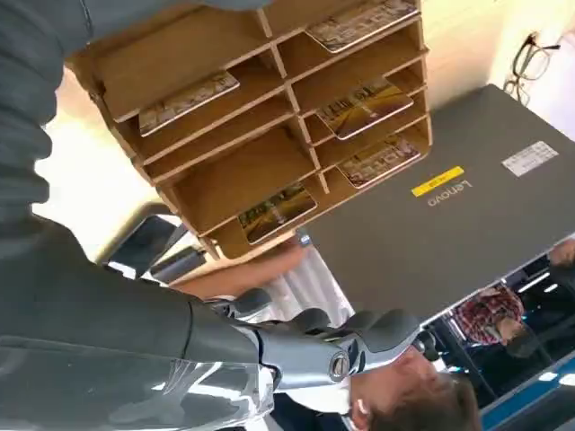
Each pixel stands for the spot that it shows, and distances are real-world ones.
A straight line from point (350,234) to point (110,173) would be 11 inches long.
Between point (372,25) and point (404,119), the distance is 4 inches.
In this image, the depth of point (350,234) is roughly 19 inches.
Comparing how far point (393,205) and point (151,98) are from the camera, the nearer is point (151,98).
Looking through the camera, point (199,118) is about 10 inches away.
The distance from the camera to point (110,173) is 15 inches.
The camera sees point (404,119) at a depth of 12 inches.
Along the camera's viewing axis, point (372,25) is 8 inches out.
